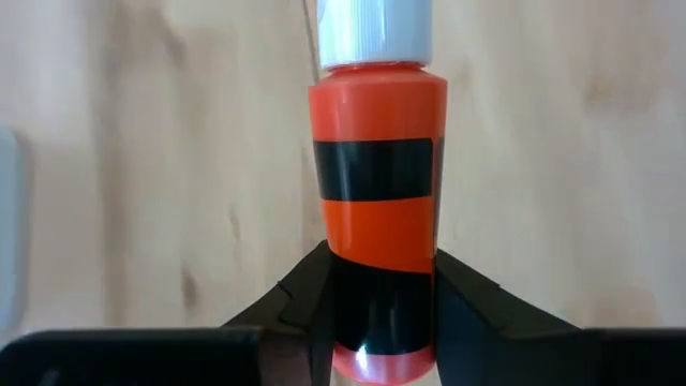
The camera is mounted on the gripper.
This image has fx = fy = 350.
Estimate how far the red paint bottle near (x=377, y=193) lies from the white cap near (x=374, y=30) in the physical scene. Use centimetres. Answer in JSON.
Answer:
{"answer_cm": 3.4}
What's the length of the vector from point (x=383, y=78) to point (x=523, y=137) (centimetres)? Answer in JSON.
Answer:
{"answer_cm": 12.9}
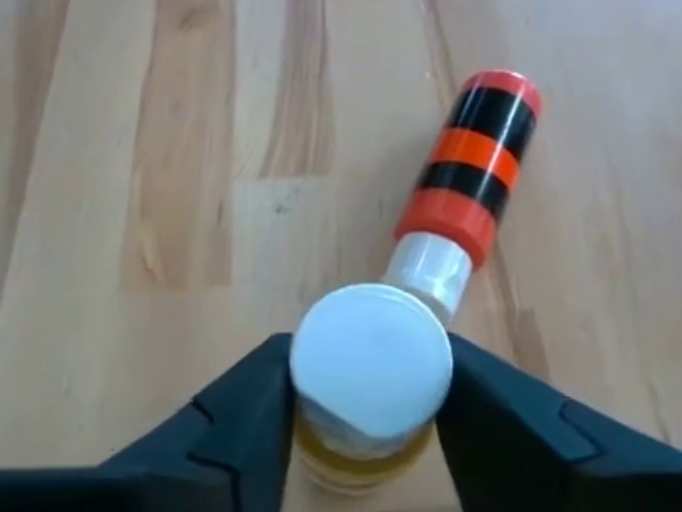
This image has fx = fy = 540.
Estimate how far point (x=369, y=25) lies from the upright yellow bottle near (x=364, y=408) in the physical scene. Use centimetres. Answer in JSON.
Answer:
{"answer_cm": 22.5}
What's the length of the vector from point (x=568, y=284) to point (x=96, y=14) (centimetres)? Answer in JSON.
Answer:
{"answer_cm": 25.6}
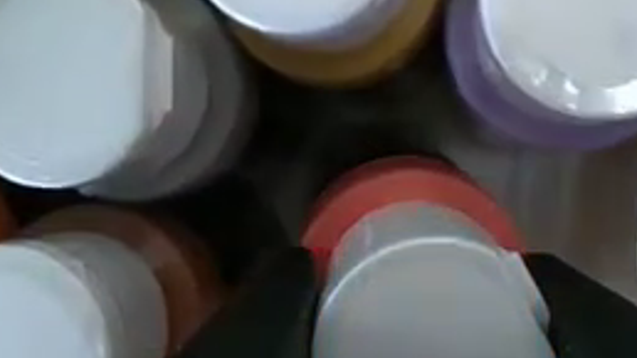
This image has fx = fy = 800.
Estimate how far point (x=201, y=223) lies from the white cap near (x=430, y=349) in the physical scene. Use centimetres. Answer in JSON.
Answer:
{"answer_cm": 6.0}
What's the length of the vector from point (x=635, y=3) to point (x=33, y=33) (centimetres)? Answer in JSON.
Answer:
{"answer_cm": 6.6}
